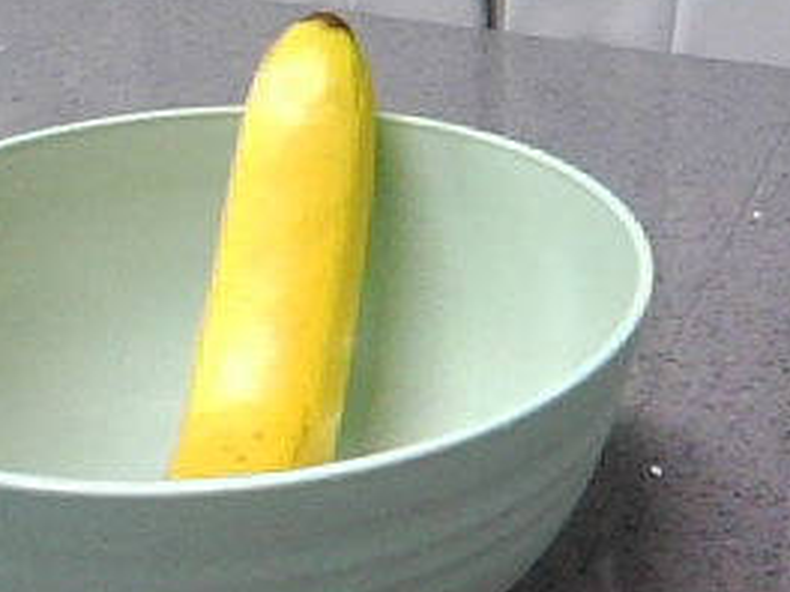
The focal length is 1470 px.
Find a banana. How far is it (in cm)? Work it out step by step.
Pixel: (294, 243)
Edges: (220, 239), (364, 268)
Apparent size = √((364 − 220)² + (268 − 239)²) = 147 px
Real size ≈ 3.8 cm
Distance = focal length × real size ÷ apparent size = 1470 × 3.8 ÷ 147 = 38.0 cm
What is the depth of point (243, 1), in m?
0.868
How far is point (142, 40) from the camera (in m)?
0.795
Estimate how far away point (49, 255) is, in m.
0.408
